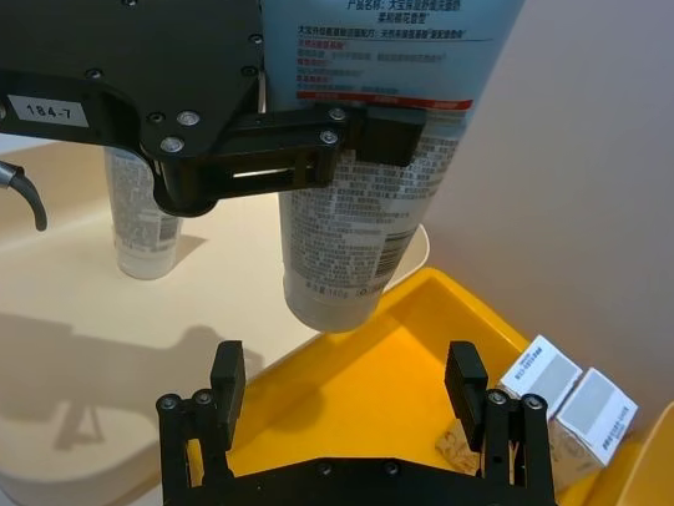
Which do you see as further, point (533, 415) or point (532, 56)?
point (532, 56)

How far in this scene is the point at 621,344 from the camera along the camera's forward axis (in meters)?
0.349

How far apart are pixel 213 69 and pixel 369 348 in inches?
12.08

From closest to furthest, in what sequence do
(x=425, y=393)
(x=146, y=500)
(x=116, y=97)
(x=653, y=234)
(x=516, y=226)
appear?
(x=116, y=97) → (x=146, y=500) → (x=653, y=234) → (x=516, y=226) → (x=425, y=393)

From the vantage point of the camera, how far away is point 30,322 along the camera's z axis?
345 millimetres

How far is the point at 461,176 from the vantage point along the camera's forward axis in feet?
1.279

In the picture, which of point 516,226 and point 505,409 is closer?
point 505,409

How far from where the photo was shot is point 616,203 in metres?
0.318

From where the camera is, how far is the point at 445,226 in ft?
1.368

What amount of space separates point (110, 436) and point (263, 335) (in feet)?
0.437

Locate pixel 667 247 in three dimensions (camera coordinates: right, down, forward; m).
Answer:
(0.203, -0.003, 0.307)

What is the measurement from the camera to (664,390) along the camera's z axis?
1.113ft

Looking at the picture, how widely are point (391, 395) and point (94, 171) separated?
30.8 centimetres

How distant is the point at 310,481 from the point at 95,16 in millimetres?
139

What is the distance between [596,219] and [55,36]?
0.321m

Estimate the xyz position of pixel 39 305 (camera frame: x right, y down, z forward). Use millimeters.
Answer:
(-223, 40, 355)

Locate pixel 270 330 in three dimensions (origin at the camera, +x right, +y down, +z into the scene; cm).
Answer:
(-5.4, 6.4, 40.0)

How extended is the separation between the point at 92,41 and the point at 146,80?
0.021 meters

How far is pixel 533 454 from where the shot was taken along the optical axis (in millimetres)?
133

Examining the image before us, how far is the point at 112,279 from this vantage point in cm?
38.9

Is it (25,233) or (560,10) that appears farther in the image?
(25,233)

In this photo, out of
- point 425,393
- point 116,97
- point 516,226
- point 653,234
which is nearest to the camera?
point 116,97

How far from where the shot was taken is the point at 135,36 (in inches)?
5.38
